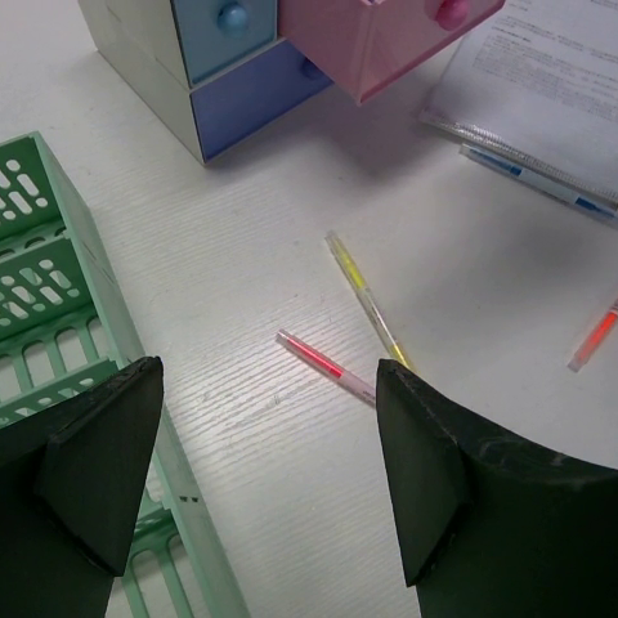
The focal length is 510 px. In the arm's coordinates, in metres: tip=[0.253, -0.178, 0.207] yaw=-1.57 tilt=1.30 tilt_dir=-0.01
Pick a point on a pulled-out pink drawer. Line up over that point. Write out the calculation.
Pulled-out pink drawer: pixel (365, 44)
Going straight down, the gripper lands at: (265, 461)
Error right in the image: about 0.053 m
Error up in the image: about 0.218 m
Image right, in the arm's axes = (cos(yaw), sin(yaw)) = (cos(-1.57), sin(-1.57)) = (0.001, -1.000)
Image up, in the arm's axes = (-sin(yaw), cos(yaw)) = (1.000, 0.001)
Move = error right * image right + error up * image up = 0.053 * (0.001, -1.000) + 0.218 * (1.000, 0.001) = (0.218, -0.053) m
New position = tip + move = (0.253, -0.178) + (0.218, -0.053) = (0.471, -0.231) m
Length of the move = sqrt(0.218^2 + (-0.053)^2) = 0.224 m
Lined up to begin with (within 0.02 m)? 0.224 >= 0.02, so no
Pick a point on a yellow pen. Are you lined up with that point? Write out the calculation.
Yellow pen: pixel (348, 264)
Going straight down, the gripper lands at: (265, 461)
Error right in the image: about 0.058 m
Error up in the image: about 0.142 m
Image right, in the arm's axes = (cos(yaw), sin(yaw)) = (cos(-1.57), sin(-1.57)) = (0.001, -1.000)
Image up, in the arm's axes = (-sin(yaw), cos(yaw)) = (1.000, 0.001)
Move = error right * image right + error up * image up = 0.058 * (0.001, -1.000) + 0.142 * (1.000, 0.001) = (0.142, -0.058) m
New position = tip + move = (0.253, -0.178) + (0.142, -0.058) = (0.395, -0.236) m
Length of the move = sqrt(0.142^2 + (-0.058)^2) = 0.153 m
Lined up (within 0.02 m)? 0.153 >= 0.02, so no
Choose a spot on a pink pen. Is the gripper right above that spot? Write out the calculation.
Pink pen: pixel (344, 379)
Going straight down, the gripper lands at: (265, 461)
Error right in the image: about 0.052 m
Error up in the image: about 0.054 m
Image right, in the arm's axes = (cos(yaw), sin(yaw)) = (cos(-1.57), sin(-1.57)) = (0.001, -1.000)
Image up, in the arm's axes = (-sin(yaw), cos(yaw)) = (1.000, 0.001)
Move = error right * image right + error up * image up = 0.052 * (0.001, -1.000) + 0.054 * (1.000, 0.001) = (0.054, -0.052) m
New position = tip + move = (0.253, -0.178) + (0.054, -0.052) = (0.307, -0.230) m
Length of the move = sqrt(0.054^2 + (-0.052)^2) = 0.075 m
Lined up (within 0.02 m)? 0.075 >= 0.02, so no
